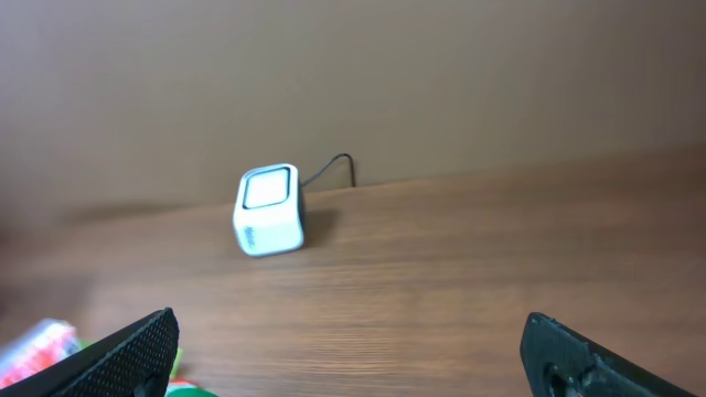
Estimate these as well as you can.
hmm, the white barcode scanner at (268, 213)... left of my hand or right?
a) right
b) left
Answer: b
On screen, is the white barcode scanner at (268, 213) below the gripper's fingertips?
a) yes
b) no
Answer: b
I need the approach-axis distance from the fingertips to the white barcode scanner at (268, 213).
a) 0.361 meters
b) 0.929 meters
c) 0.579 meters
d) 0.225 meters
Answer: a
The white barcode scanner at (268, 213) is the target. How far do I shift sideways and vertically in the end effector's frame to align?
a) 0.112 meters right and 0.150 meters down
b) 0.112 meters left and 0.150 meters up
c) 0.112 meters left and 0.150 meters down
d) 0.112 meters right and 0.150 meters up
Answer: c
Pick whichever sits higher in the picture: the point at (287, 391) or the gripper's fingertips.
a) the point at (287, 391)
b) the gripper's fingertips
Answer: b
